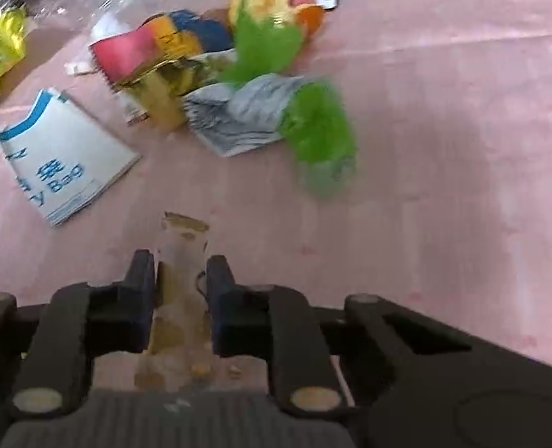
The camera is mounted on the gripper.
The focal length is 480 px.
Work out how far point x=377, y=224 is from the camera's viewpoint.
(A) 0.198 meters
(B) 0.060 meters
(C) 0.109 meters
A

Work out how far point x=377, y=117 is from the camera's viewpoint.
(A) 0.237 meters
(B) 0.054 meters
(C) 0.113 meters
A

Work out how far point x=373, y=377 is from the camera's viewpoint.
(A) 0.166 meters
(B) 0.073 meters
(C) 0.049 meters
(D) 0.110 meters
B

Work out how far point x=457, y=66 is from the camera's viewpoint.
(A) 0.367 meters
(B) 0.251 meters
B

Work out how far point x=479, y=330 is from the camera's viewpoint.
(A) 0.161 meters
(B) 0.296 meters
A

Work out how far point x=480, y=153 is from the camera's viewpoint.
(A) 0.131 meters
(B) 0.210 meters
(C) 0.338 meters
B

